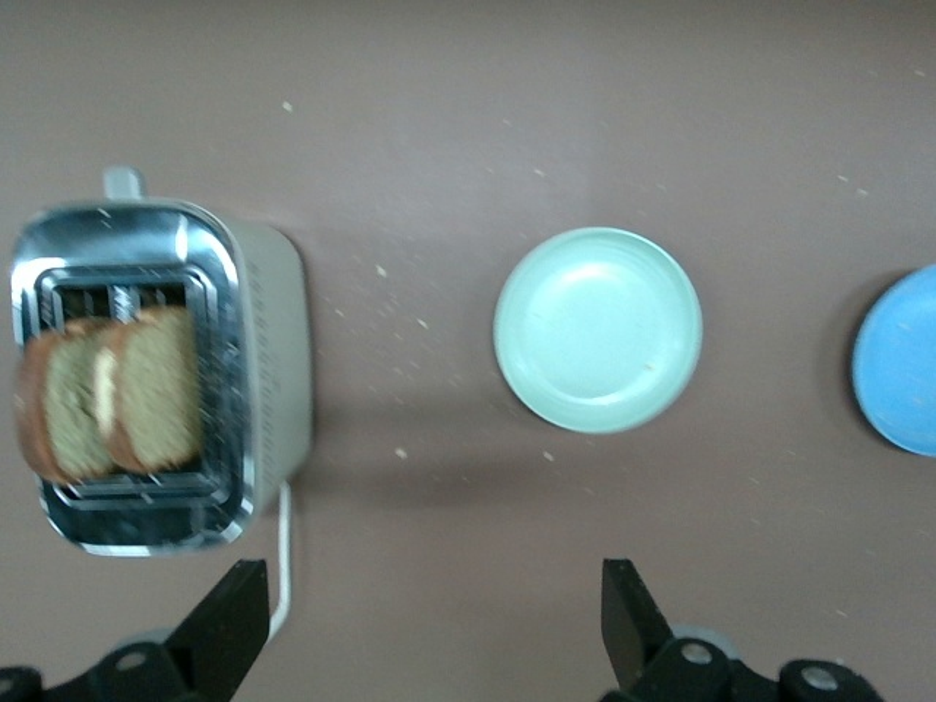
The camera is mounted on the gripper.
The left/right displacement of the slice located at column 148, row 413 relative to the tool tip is 20cm to the left.
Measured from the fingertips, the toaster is 34cm away.
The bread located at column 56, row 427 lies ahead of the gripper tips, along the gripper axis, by 19cm.
